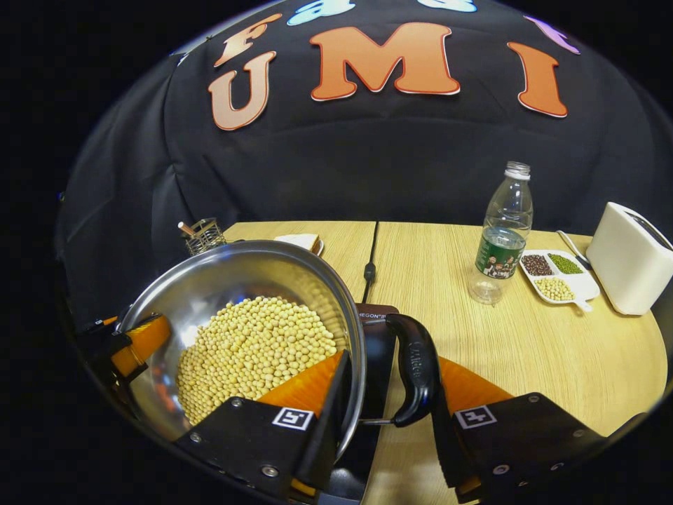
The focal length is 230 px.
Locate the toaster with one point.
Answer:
[632,258]

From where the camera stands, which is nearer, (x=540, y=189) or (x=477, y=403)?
(x=477, y=403)

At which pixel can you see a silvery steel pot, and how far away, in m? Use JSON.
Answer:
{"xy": [240, 271], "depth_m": 0.244}

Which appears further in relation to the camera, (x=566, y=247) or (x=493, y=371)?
(x=566, y=247)

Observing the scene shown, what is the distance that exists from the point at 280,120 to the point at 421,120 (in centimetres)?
35.3

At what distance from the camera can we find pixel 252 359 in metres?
0.18

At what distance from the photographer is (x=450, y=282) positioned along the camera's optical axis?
0.32 meters

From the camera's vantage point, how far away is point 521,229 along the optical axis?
191mm

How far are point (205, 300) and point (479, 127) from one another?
644mm

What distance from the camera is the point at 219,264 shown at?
0.793ft

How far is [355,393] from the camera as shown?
88 millimetres

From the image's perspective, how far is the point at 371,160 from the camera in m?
0.51

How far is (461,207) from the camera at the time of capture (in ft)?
1.69

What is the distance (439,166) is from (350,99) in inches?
11.39

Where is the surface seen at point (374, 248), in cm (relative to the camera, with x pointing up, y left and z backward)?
(0.9, -7.6, -44.3)

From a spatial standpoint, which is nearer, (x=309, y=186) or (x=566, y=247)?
(x=566, y=247)

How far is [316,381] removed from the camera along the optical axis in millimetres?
97

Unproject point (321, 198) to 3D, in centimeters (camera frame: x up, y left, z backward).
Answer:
(17.0, 4.6, -60.4)

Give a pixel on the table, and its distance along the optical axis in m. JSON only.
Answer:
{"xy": [527, 344], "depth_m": 0.184}
